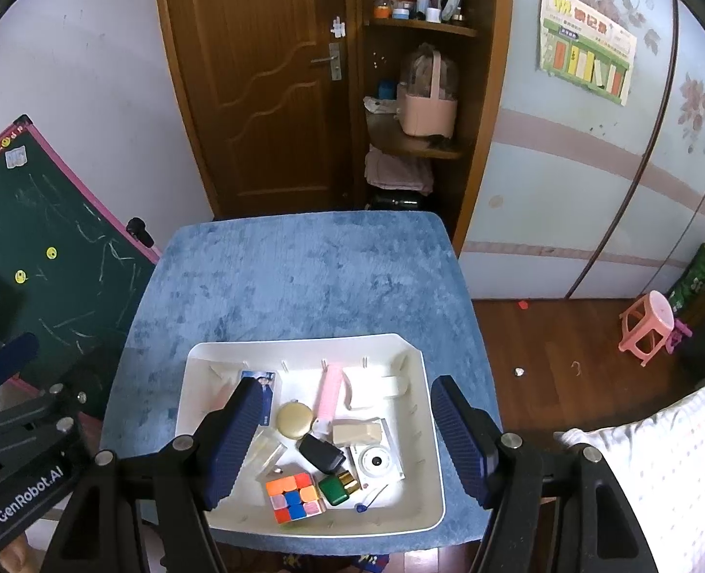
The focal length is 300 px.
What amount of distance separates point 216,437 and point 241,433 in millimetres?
12

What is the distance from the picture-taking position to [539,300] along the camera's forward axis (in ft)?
4.181

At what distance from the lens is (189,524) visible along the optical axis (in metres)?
0.042

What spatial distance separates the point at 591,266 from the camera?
1.082m

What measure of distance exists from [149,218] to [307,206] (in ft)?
2.770

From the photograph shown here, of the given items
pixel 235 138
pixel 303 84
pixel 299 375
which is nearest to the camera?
pixel 299 375

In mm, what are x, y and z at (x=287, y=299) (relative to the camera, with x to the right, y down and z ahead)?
(-110, 21, 500)

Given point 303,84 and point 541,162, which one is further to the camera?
point 303,84

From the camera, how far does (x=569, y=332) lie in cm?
115.6

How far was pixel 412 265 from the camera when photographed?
544 mm

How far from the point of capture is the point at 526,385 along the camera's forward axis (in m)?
1.011

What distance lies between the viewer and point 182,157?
118.3 centimetres

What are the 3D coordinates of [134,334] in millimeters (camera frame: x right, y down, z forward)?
(-413, 86, 454)

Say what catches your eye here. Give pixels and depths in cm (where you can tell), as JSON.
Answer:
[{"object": "wall poster", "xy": [585, 57]}, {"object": "small blue pin", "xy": [361, 507], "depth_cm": 28.9}, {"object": "pink tube", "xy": [329, 393], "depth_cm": 37.5}, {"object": "black car key", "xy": [320, 452], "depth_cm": 32.2}, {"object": "blue-covered table", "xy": [305, 279], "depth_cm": 52.8}, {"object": "gold cap", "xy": [349, 480], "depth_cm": 29.3}]

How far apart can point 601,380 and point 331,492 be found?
1.389 metres

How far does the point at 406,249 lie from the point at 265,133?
108.4 cm

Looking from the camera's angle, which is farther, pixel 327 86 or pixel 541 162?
pixel 327 86

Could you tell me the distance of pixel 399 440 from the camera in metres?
0.348
